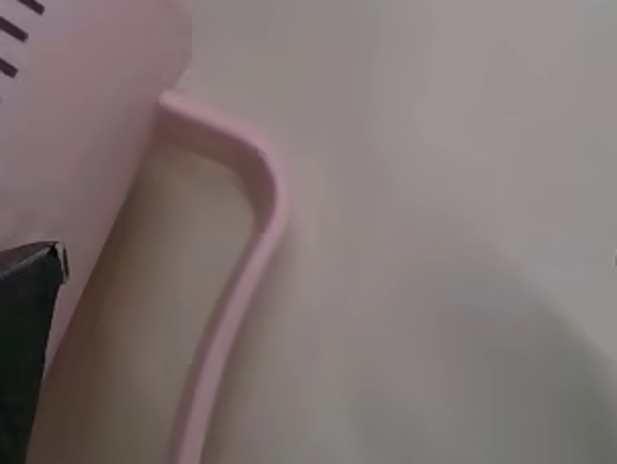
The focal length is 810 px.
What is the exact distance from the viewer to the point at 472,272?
132 millimetres

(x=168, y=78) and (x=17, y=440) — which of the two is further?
(x=168, y=78)

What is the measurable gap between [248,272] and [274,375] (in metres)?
0.017

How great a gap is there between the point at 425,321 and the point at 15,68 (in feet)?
0.237

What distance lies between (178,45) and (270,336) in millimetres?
49

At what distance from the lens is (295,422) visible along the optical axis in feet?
0.418

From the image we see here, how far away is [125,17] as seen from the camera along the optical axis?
0.367 ft

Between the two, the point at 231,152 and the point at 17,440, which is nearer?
the point at 17,440

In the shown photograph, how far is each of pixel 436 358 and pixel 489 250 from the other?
2.0 centimetres

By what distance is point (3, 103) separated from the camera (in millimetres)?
100

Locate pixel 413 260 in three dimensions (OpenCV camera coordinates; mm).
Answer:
(17, 5, 135)

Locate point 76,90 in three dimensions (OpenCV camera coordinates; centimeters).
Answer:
(-3.2, -1.9, 10.8)

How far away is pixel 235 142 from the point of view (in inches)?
5.49

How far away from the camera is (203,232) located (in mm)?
140

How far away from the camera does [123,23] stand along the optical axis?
0.368ft

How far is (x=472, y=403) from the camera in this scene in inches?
4.87

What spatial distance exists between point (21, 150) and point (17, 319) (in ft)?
0.089

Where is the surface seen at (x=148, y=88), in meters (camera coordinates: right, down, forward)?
(-0.024, -0.021, 0.118)

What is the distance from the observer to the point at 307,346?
132mm

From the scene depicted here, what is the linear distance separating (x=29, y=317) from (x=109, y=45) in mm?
42
